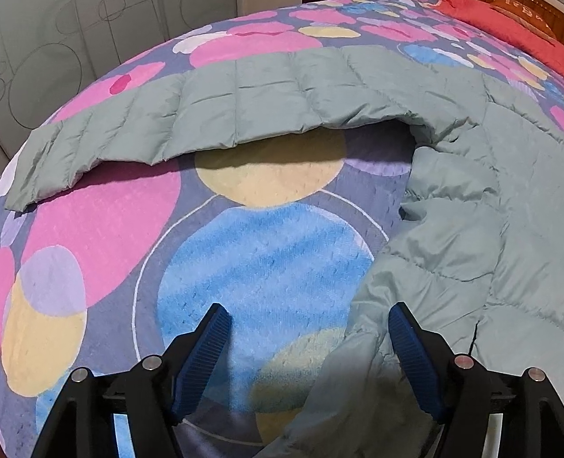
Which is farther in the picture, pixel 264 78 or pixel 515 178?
pixel 264 78

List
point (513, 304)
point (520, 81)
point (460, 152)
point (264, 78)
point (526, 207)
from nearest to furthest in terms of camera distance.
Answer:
1. point (513, 304)
2. point (526, 207)
3. point (460, 152)
4. point (264, 78)
5. point (520, 81)

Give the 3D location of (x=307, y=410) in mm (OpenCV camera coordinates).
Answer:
(8, 68, 85)

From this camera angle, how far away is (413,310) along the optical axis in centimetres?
10.1

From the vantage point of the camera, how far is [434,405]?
0.055 m

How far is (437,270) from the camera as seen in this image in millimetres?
107

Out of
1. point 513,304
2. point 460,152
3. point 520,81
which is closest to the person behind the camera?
point 513,304

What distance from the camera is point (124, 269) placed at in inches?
5.36

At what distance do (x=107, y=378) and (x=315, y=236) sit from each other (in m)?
0.118

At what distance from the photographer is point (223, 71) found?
22.7cm

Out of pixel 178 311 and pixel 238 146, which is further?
pixel 238 146

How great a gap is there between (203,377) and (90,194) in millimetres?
166

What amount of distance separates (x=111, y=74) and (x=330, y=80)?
12.97 inches

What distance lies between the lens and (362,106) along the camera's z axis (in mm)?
149

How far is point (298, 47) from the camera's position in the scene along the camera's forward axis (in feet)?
0.955

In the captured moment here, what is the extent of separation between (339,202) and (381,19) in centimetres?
62.5

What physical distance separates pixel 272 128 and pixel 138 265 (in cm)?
11.3

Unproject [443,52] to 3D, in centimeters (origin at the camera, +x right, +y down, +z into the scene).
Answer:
(28.0, -32.7, 35.3)

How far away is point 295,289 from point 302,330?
21 millimetres

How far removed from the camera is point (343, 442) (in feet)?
0.239

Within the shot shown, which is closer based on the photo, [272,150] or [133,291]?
[133,291]

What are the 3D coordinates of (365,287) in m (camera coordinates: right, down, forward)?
(0.037, 0.026, 0.117)

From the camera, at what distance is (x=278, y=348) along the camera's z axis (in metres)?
0.114
